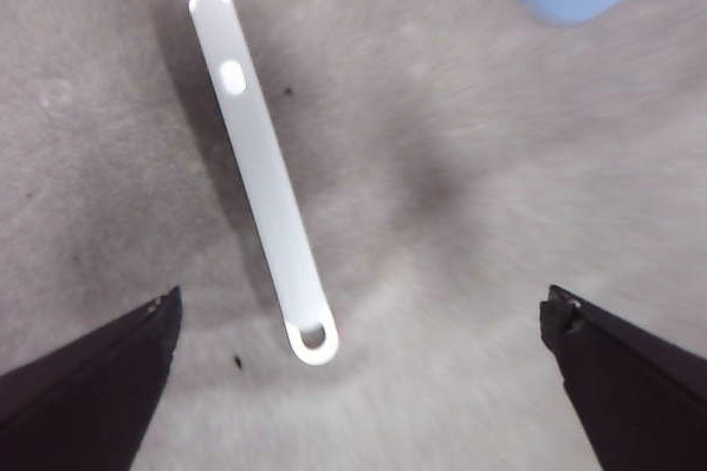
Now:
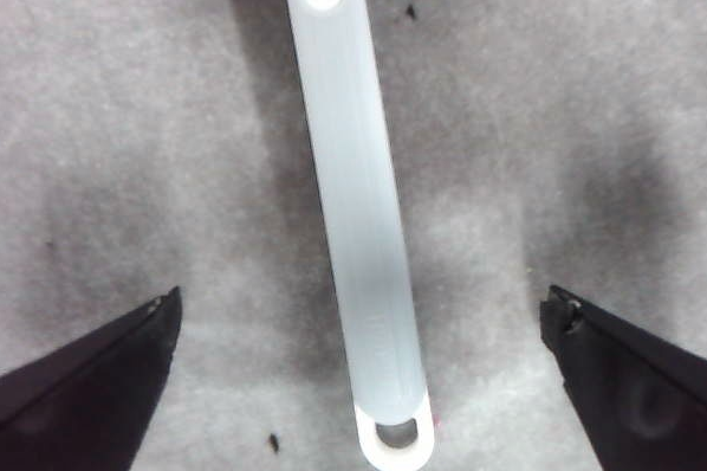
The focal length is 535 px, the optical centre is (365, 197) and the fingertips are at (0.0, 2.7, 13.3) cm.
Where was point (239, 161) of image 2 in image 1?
[194, 189]
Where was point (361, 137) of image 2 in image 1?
[269, 166]
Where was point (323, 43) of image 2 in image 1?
[239, 113]
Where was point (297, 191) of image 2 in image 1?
[233, 202]
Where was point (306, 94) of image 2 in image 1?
[233, 144]
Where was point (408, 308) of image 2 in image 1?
[310, 259]
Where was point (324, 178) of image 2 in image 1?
[249, 191]
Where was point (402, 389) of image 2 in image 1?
[312, 305]
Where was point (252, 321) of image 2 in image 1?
[213, 286]
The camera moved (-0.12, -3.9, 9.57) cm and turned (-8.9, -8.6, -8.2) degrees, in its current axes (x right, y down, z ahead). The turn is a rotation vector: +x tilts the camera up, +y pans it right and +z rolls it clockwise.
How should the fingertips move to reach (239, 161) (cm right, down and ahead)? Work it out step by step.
In image 1: (194, 189)
Lens distortion: small
With the camera's turn undone = (194, 189) rotated by (8.9, 8.6, 8.2) degrees = (285, 89)
Shift in y = 89 - 161 = -72 px
Pixels from centre = 89 - 197 = -108 px
Depth = (focal length × move down - pixels from centre × move ahead) / shift = (535 × (-3.9) - (-108) × 9.57) / (-72) = (-2086.5 - (-1033.56)) / (-72) = -1052.94 / (-72) = 14.6 cm
Right of the camera = (x - centre x) × depth / focal length = (239 - 365) × 14.6 / 535 = -3.4 cm
Down from the camera = (y - centre y) × depth / focal length = (161 - 197) × 14.6 / 535 = -1.0 cm
From the fingertips = (right, down, depth) - fingertips = (-3.4, -1.0, 14.6) - (0.0, 2.7, 13.3) = (-3.4, -3.7, 1.3) cm
Between the fingers? no
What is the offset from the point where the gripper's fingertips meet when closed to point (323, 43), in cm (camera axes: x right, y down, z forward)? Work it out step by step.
In image 1: (239, 113)
Lens distortion: small
With the camera's turn undone = (239, 113) rotated by (8.9, 8.6, 8.2) degrees = (337, 16)
Shift in y = 16 - 43 = -27 px
Pixels from centre = 16 - 197 = -181 px
Depth = (focal length × move down - pixels from centre × move ahead) / shift = (535 × (-3.9) - (-181) × 9.57) / (-27) = (-2086.5 - (-1732.17)) / (-27) = -354.33 / (-27) = 13.1 cm
Right of the camera = (x - centre x) × depth / focal length = (323 - 365) × 13.1 / 535 = -1.0 cm
Down from the camera = (y - centre y) × depth / focal length = (43 - 197) × 13.1 / 535 = -3.8 cm
From the fingertips = (right, down, depth) - fingertips = (-1.0, -3.8, 13.1) - (0.0, 2.7, 13.3) = (-1.0, -6.5, -0.2) cm
Between the fingers? no
